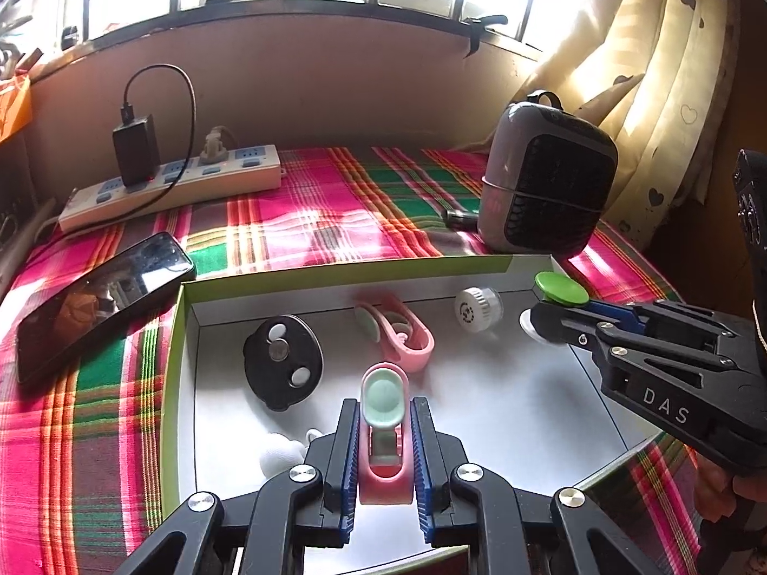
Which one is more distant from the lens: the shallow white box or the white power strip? The white power strip
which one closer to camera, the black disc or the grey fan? The black disc
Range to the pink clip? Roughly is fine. 4 inches
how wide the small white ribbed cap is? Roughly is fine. 1 inch
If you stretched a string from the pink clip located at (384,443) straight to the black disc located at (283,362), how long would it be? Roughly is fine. 3 inches
